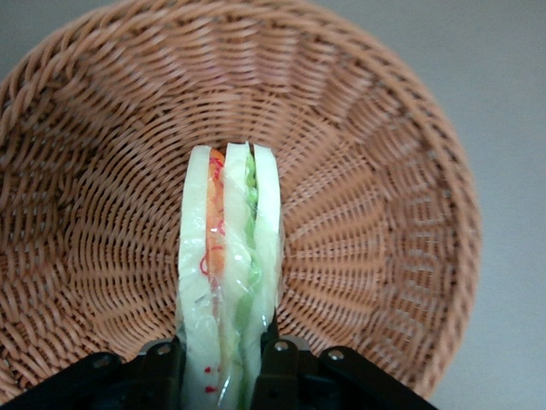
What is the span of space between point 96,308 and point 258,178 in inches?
5.88

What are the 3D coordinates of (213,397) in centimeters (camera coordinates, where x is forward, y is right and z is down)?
(12.0, -2.2, 6.9)

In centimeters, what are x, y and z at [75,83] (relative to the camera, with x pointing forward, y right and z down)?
(17.1, -10.4, -6.6)

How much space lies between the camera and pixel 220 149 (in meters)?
0.20

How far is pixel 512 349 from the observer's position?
0.26 meters

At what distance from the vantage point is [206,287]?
0.446 feet

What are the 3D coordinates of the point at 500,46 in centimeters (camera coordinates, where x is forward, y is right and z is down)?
(22.1, 15.1, -10.9)

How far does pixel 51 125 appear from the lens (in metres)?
0.18

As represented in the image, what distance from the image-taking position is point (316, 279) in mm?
226

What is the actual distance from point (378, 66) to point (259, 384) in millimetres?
155

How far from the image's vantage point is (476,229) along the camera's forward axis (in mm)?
187

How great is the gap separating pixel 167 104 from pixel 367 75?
120 mm

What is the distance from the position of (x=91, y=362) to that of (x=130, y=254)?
0.394ft

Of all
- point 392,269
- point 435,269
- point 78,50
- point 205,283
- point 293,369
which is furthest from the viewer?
point 392,269

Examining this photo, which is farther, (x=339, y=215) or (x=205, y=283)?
(x=339, y=215)

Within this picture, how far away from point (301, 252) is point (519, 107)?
0.18 m

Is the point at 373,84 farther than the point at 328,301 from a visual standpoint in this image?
No

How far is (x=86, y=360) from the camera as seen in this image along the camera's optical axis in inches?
4.13

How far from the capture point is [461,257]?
0.19 m

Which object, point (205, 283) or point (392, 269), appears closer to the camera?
point (205, 283)

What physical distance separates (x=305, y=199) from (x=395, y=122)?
71mm

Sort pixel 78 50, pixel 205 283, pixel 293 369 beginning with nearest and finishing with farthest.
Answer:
pixel 293 369 < pixel 205 283 < pixel 78 50

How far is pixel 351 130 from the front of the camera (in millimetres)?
207
